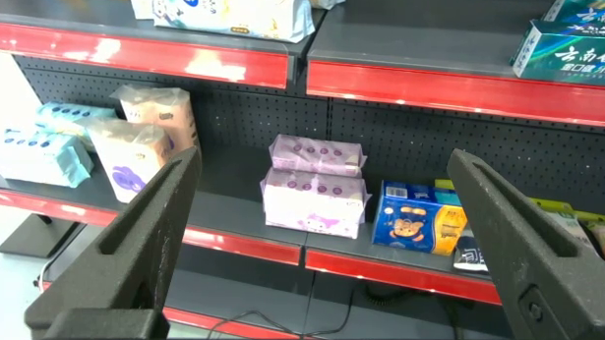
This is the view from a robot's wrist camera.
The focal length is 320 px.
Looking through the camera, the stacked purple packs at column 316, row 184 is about 66 cm away.
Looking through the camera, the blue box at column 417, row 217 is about 60 cm away.
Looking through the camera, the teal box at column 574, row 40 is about 33 cm away.
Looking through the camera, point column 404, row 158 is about 81 cm away.
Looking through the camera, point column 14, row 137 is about 74 cm away.
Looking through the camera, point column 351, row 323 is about 88 cm away.
